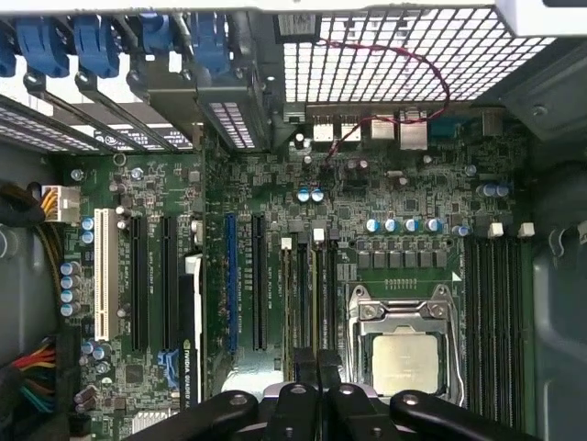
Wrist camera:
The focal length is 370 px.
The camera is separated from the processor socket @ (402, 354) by 24 centimetres.
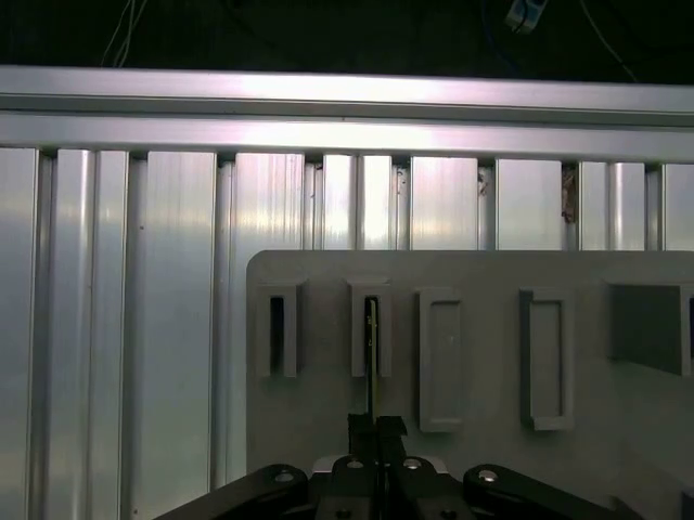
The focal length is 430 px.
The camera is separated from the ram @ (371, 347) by 17 centimetres.
